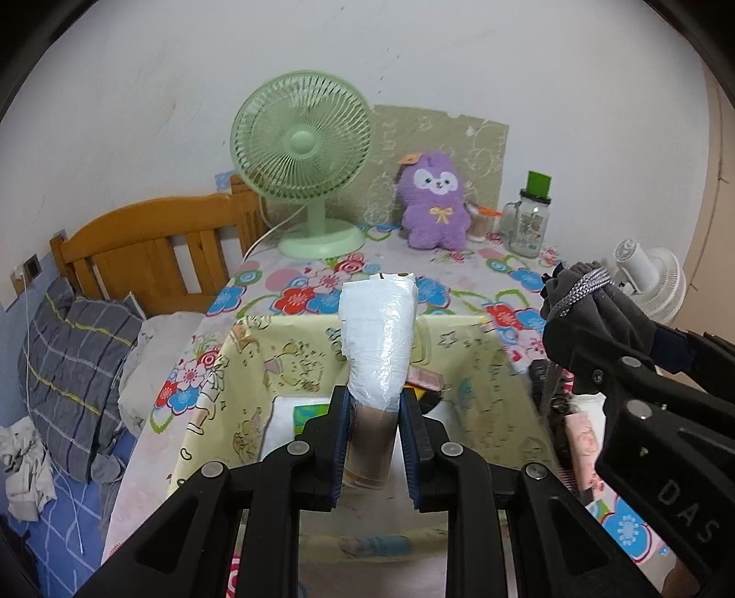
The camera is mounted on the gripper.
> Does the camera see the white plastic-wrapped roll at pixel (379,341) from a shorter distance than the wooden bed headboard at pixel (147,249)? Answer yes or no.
yes
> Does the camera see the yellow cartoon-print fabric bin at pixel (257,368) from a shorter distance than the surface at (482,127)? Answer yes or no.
yes
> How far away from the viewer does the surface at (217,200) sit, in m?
0.544 metres
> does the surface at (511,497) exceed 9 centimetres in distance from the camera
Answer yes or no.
no
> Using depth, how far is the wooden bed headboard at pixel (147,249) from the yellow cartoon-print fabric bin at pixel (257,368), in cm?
70.8 centimetres
